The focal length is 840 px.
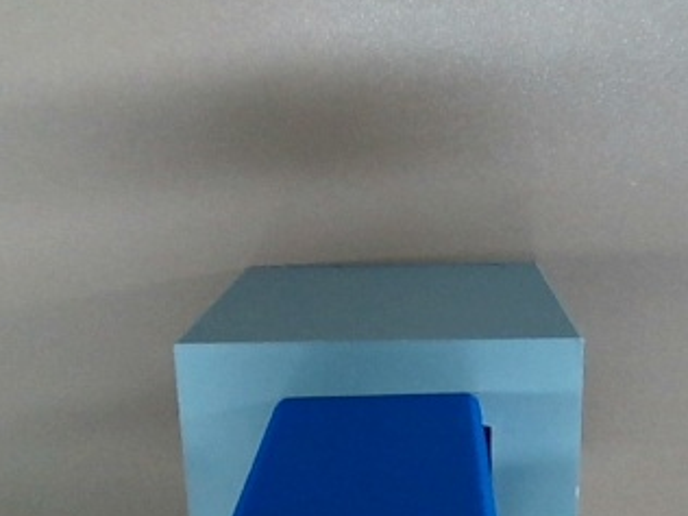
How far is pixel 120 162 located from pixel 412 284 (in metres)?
0.099

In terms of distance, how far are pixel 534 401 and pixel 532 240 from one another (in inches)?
3.36

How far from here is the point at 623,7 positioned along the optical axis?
24.4cm

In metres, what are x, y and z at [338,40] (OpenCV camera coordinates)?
(-0.001, -0.065, 0.254)

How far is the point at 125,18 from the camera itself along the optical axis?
25.8cm

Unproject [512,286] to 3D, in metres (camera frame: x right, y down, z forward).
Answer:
(0.048, 0.008, 0.233)

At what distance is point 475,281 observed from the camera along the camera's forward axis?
0.237m

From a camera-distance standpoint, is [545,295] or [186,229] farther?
[186,229]

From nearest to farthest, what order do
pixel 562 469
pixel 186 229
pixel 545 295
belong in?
pixel 562 469 < pixel 545 295 < pixel 186 229

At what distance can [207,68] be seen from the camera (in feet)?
0.849

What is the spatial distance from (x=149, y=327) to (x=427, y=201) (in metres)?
0.098

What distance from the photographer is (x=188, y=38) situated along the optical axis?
0.258m

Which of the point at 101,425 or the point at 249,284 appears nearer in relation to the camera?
the point at 249,284

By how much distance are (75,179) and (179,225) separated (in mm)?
35

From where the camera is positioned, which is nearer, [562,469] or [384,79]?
[562,469]

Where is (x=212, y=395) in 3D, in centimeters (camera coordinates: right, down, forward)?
(-2.9, 3.1, 19.3)

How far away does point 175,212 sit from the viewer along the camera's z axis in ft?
0.880

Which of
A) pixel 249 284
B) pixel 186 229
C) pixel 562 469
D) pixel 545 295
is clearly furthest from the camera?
pixel 186 229

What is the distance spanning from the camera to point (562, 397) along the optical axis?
184 millimetres

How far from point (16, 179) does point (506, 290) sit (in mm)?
155

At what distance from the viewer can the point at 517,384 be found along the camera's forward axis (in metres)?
0.184

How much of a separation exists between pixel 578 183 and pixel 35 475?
20.3cm

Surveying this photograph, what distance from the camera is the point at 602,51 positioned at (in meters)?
0.247
